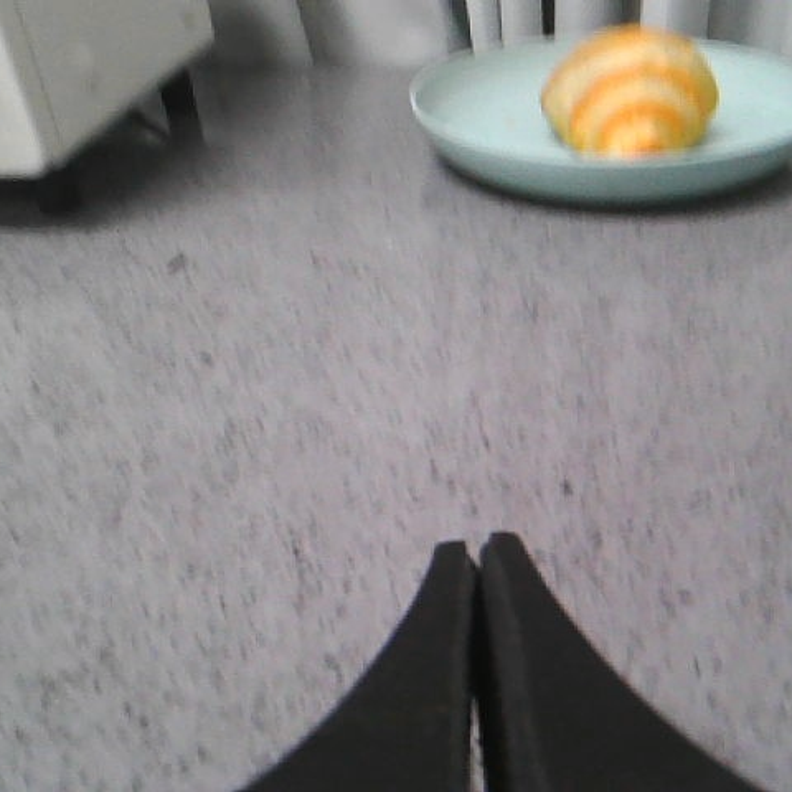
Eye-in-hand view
the bread at (634, 91) lateral offset from the jaws = 0.073 m to the right
remaining stroke from the jaw tips to the bread at (634, 91) = 0.292 m
Up/down (gripper camera) from the gripper's centerline to the plate at (477, 99) = up
approach-axis distance from the jaw tips to the plate at (477, 99) = 0.391 m
